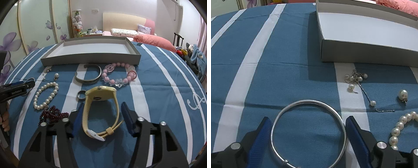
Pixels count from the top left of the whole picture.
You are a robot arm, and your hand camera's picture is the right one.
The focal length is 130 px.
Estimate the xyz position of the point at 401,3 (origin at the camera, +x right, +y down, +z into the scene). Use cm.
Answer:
(81.2, -74.3, 87.5)

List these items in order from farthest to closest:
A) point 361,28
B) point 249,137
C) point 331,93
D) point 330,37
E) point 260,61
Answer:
1. point 361,28
2. point 330,37
3. point 260,61
4. point 331,93
5. point 249,137

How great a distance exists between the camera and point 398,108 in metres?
0.133

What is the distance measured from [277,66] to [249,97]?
5.6 centimetres

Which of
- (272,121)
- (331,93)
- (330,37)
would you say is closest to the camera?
(272,121)

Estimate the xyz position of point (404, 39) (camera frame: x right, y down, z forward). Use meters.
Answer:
(0.200, -0.097, 0.236)

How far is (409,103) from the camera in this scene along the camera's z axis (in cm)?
13.8

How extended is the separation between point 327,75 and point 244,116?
10.6cm

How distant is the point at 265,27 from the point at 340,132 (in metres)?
0.240

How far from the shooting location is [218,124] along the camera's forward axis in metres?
0.114

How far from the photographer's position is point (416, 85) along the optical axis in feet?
0.515

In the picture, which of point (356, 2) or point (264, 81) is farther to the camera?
point (356, 2)

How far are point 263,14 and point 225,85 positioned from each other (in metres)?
0.230

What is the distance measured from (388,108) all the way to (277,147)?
0.405 ft

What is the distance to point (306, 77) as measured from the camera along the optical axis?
0.159 meters

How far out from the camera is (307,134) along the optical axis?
11.6 cm

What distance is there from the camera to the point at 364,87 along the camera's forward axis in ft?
0.497

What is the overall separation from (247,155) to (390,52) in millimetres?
189

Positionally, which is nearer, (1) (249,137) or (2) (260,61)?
(1) (249,137)

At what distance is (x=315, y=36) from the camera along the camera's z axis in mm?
218

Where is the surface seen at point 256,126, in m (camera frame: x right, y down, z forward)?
(-0.056, 0.041, 0.118)

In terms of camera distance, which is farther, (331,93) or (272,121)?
(331,93)

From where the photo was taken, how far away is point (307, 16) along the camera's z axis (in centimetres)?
27.2
